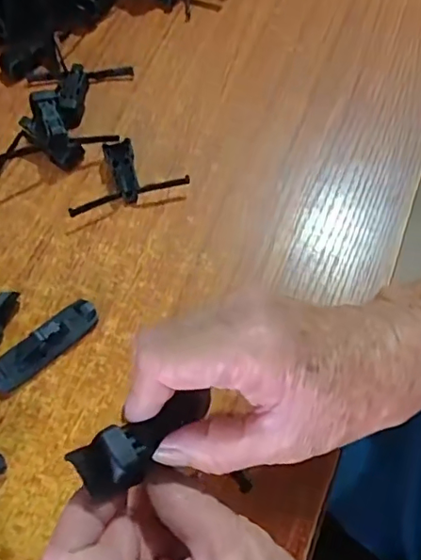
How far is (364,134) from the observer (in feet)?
1.308

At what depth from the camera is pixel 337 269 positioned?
1.158 feet

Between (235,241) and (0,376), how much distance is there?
17.3cm

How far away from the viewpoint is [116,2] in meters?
0.453

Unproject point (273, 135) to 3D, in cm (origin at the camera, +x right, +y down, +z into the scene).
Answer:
(4.8, -11.0, 40.4)

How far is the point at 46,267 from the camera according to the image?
356 millimetres

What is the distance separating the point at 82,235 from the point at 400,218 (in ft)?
0.719

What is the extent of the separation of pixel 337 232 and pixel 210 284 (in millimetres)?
95

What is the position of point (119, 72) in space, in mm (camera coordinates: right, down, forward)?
(-73, -165, 421)

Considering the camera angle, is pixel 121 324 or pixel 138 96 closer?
pixel 121 324

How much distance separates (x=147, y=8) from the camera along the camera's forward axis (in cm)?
45.7

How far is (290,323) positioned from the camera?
0.210 m

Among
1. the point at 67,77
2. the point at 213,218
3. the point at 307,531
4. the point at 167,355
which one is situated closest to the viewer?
the point at 167,355

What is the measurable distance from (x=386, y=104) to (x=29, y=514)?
1.218 ft

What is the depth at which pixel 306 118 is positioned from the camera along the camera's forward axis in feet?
1.346

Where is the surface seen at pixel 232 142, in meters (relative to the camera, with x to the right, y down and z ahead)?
(0.016, -0.103, 0.399)

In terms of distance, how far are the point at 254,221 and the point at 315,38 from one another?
0.621ft

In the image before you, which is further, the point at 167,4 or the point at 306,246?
the point at 167,4

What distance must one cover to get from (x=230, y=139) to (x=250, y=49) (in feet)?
0.304

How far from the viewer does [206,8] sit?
0.458 metres

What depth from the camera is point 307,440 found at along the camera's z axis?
0.699ft

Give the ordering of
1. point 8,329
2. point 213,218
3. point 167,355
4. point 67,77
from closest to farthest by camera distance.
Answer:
point 167,355 < point 8,329 < point 213,218 < point 67,77

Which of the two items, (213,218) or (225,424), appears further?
(213,218)
